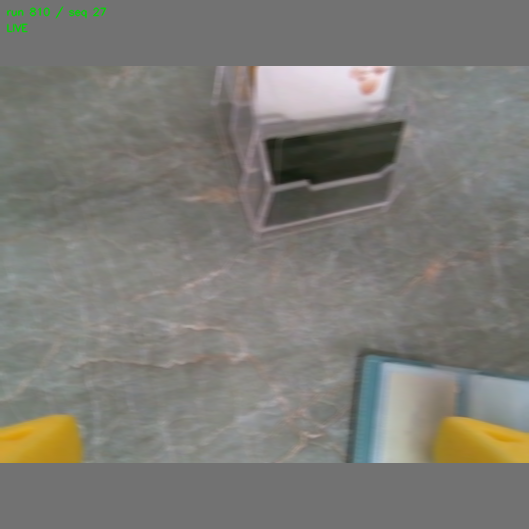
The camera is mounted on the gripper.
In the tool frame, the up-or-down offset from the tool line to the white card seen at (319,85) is 83 mm up.
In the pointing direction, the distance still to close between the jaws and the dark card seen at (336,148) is 164 mm.
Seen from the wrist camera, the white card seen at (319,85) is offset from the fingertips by 34 mm to the right.
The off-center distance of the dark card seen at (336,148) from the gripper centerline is 45 mm to the right.
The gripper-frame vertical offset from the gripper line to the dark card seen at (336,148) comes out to 50 mm up.
